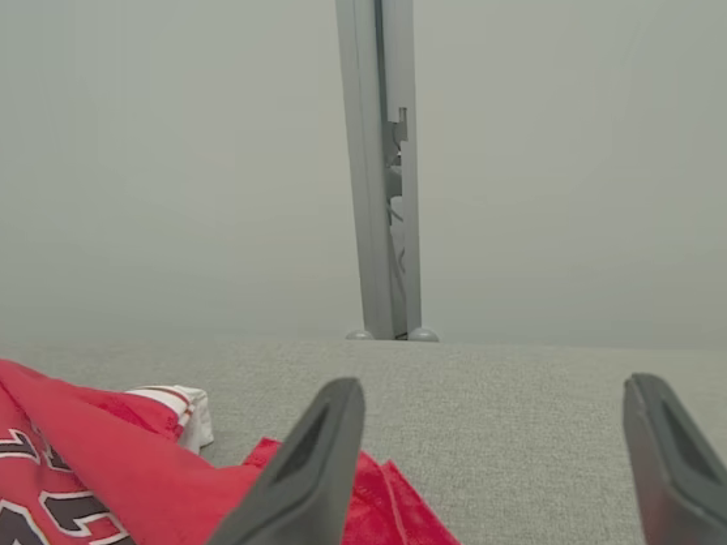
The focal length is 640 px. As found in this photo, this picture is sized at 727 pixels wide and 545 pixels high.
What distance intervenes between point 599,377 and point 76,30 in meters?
0.646

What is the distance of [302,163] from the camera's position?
2.436 feet

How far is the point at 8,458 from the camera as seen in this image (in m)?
0.265

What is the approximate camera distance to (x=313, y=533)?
0.082m

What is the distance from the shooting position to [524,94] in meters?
0.665

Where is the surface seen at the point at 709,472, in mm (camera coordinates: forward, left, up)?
(75, -43, -25)

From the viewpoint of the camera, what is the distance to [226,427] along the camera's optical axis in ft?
1.232

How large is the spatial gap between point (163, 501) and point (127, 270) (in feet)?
2.093

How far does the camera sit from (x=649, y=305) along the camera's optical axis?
2.337 ft

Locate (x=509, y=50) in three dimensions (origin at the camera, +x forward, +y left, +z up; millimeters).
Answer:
(653, -148, 228)

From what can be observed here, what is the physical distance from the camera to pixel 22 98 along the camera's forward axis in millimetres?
787

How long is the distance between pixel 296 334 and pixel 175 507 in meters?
0.584

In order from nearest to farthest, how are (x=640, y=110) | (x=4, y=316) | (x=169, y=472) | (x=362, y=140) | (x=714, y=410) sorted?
(x=169, y=472) → (x=714, y=410) → (x=640, y=110) → (x=362, y=140) → (x=4, y=316)

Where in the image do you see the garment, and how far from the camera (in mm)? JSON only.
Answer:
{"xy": [43, 471], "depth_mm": 272}

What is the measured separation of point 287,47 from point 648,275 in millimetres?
463

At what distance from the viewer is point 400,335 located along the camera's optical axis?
2.707 feet

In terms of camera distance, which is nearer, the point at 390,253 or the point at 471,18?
the point at 471,18

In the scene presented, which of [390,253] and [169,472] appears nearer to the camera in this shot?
[169,472]
